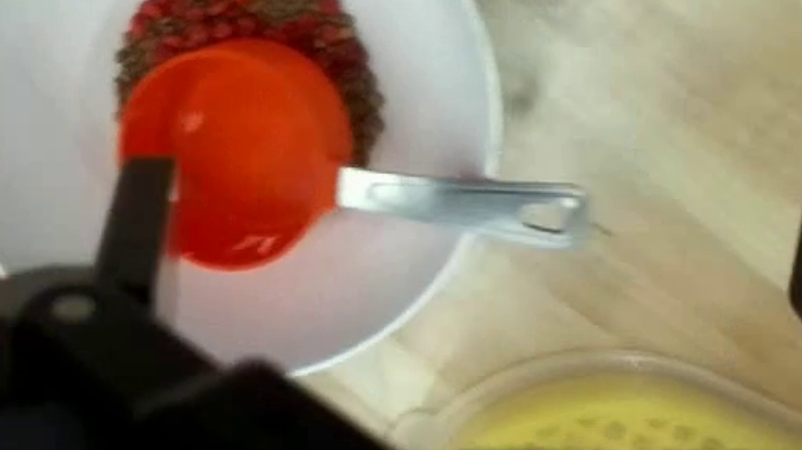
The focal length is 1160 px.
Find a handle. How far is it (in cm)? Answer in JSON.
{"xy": [472, 206], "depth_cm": 34.4}
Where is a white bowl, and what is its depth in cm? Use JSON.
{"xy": [38, 7], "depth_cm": 37.8}
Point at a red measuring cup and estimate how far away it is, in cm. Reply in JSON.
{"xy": [251, 139], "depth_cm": 37.6}
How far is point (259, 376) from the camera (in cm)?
9.9
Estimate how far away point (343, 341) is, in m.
0.370
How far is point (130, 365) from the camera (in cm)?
10.7
